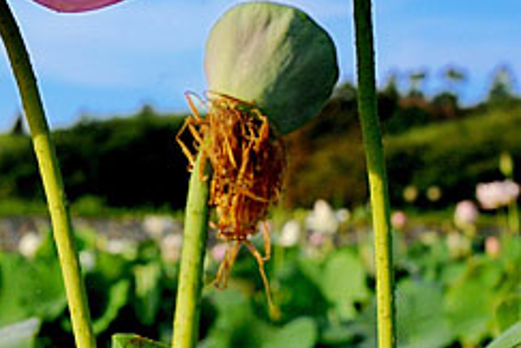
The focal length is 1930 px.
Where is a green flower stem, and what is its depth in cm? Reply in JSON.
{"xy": [61, 228], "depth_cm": 67.6}
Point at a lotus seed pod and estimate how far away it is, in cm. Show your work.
Location: (273, 63)
Edges: (213, 26), (329, 95)
Apparent size = √((329 − 213)² + (95 − 26)²) = 135 px
Real size ≈ 5.2 cm
Depth = focal length × real size / apparent size = 1930 × 5.2 / 135 = 74.3 cm
